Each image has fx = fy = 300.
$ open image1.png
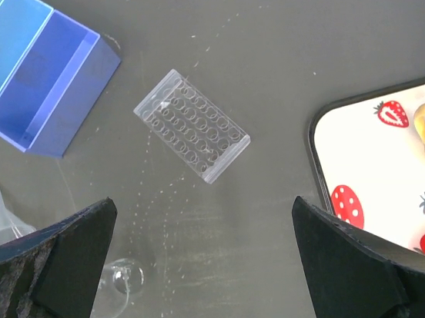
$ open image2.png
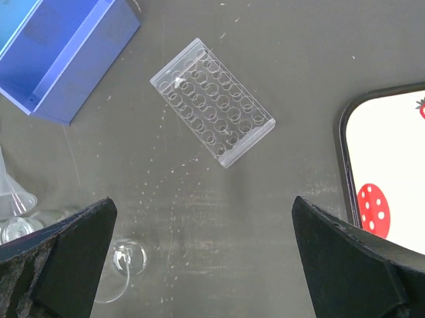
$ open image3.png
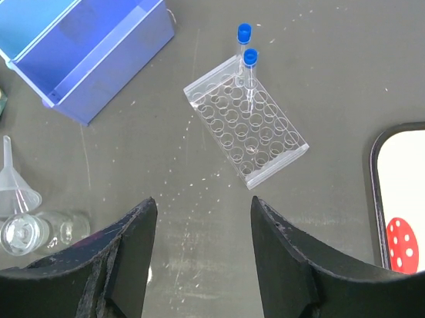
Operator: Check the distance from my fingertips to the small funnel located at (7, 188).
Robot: 284 millimetres
